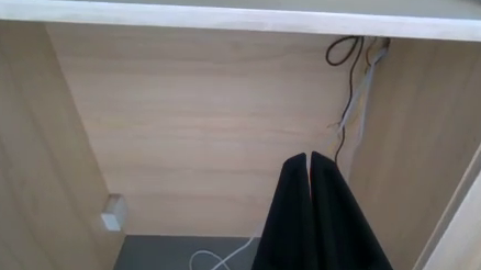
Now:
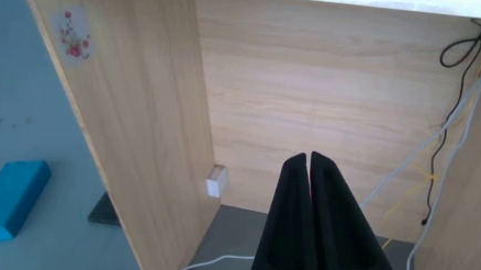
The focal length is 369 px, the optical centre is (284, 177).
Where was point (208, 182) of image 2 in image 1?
[103, 216]
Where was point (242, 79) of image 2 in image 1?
[119, 99]
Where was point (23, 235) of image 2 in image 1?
out of view
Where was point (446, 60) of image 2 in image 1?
[332, 59]
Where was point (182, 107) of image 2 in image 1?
[48, 141]
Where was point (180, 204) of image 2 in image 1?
[69, 251]
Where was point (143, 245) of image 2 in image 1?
out of view
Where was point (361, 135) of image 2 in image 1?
[263, 143]
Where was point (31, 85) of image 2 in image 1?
out of view
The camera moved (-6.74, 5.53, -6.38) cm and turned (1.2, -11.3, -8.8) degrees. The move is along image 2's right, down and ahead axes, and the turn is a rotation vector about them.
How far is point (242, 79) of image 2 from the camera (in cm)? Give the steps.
Match in image 1: (119, 99)
Lens distortion: small
With the camera's turn undone = (119, 99) rotated by (-1.2, 11.3, 8.8) degrees = (213, 94)
Shift in x = 213 - 242 = -29 px
Pixels from centre = 213 - 284 = -71 px
Depth = (focal length * move right - pixels from centre * move ahead) / shift = (369 * (-6.74) - (-71) * (-6.38)) / (-29) = (-2487.06 - 452.98) / (-29) = -2940.04 / (-29) = 101.4 cm
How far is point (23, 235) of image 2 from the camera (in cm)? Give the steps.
Match in image 1: out of view, so can't triangulate
Depth ~ 126.0 cm
